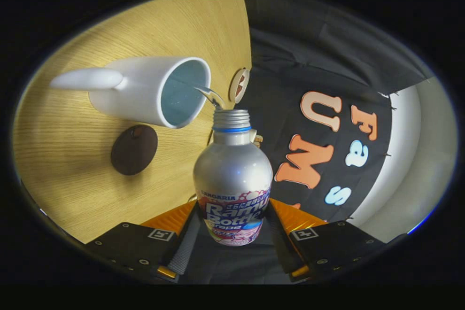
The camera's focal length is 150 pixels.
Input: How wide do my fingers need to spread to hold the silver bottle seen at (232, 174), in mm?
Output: approximately 63 millimeters
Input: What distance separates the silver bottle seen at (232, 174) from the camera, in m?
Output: approximately 0.102 meters
